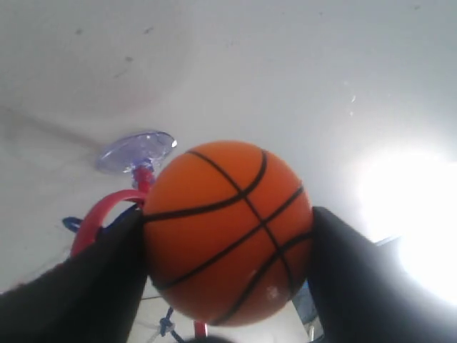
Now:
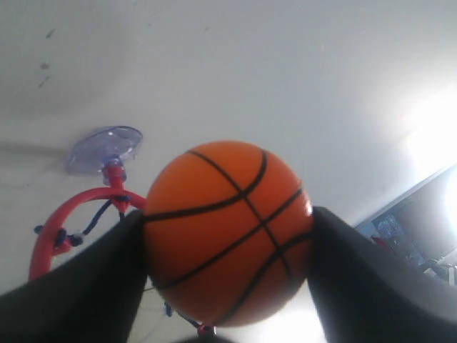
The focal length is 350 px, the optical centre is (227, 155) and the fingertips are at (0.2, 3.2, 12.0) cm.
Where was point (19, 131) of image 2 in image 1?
[73, 118]
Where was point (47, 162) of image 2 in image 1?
[82, 153]
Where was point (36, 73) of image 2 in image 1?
[118, 64]
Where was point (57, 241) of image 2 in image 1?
[96, 239]
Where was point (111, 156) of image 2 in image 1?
[143, 160]
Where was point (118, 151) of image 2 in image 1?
[151, 155]
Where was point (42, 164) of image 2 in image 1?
[76, 154]
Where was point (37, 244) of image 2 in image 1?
[76, 240]
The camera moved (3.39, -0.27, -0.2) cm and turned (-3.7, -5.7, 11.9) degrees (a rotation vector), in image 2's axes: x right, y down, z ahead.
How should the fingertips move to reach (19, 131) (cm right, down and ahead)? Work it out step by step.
In image 1: (73, 118)
Lens distortion: small
Without the rotation = (73, 118) rotated by (3.7, 5.7, -11.9) degrees = (106, 125)
Disparity in x = 106 - 19 = 87 px
Pixels from centre = 106 - 227 = -121 px
Depth = (focal length * move right - pixels from centre * move ahead) / disparity = (350 * 3.39 - (-121) * (-0.2)) / 87 = (1186.5 - 24.2) / 87 = 1162.3 / 87 = 13.4 cm
Right of the camera ~ -7.8 cm
Down from the camera ~ -0.9 cm
From the fingertips = (right, down, depth) - fingertips = (-7.8, -0.9, 13.4) - (0.2, 3.2, 12.0) = (-8.0, -4.1, 1.4) cm
Between the fingers? no
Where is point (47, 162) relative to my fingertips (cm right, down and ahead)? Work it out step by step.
In image 1: (82, 153)
Lens distortion: small
Without the rotation = (82, 153) rotated by (3.7, 5.7, -11.9) degrees = (121, 156)
Disparity in x = 121 - 47 = 74 px
Pixels from centre = 121 - 227 = -106 px
Depth = (focal length * move right - pixels from centre * move ahead) / disparity = (350 * 3.39 - (-106) * (-0.2)) / 74 = (1186.5 - 21.2) / 74 = 1165.3 / 74 = 15.7 cm
Right of the camera = (x - centre x) * depth / focal length = (47 - 227) * 15.7 / 350 = -8.1 cm
Down from the camera = (y - centre y) * depth / focal length = (162 - 155) * 15.7 / 350 = 0.3 cm
From the fingertips = (right, down, depth) - fingertips = (-8.1, 0.3, 15.7) - (0.2, 3.2, 12.0) = (-8.3, -2.9, 3.7) cm
Between the fingers? no
